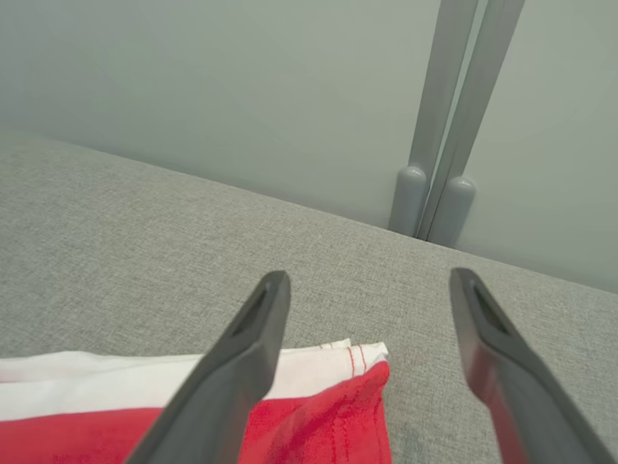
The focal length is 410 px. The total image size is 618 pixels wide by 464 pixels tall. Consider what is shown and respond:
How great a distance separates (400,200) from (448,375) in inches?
15.51

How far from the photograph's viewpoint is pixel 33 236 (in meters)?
0.27

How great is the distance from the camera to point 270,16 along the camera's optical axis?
1.565 ft

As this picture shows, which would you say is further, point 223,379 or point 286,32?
point 286,32

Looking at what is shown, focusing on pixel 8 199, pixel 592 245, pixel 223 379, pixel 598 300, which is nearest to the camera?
pixel 223 379

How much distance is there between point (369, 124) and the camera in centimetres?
51.7

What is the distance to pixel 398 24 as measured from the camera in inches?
16.78

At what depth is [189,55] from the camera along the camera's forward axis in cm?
55.3

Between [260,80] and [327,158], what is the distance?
5.25 inches

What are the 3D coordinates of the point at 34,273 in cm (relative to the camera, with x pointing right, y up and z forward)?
(-15.5, -2.4, 24.4)

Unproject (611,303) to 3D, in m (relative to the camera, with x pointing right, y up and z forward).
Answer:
(0.203, -0.048, 0.248)

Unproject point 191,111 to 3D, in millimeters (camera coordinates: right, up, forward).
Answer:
(-168, 175, 615)

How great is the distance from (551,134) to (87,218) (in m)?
0.46

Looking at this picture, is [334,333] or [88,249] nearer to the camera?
[334,333]

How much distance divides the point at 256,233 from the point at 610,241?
48.2 centimetres

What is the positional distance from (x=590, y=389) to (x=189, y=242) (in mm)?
248

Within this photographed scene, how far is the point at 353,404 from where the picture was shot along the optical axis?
0.542ft

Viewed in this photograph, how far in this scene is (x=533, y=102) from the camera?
0.42 meters

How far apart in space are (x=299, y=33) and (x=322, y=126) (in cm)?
11.6

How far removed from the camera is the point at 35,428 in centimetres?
15.6

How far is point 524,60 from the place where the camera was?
0.40 meters

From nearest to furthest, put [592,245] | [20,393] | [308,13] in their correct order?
[20,393] < [308,13] < [592,245]

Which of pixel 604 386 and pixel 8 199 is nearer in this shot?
pixel 604 386
